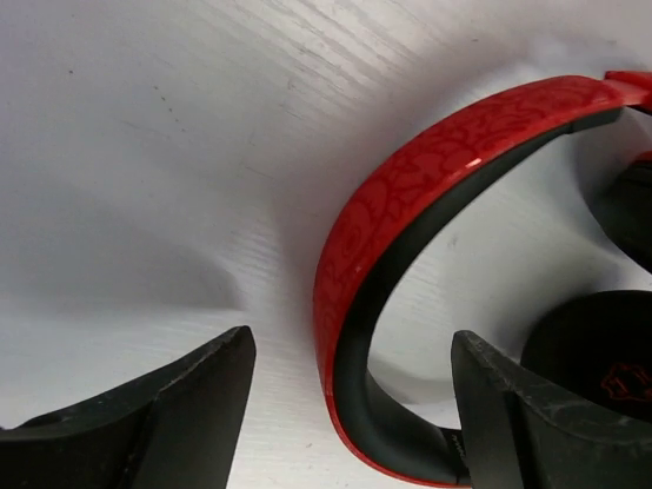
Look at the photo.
(1) For this frame, decide whether the end effector is aligned with the headphones to within 5.1cm. Reply YES or NO.
Solution: NO
(2) How deep is the headphones relative to the fingertips, in the gripper's pointing direction?
Solution: 1.5cm
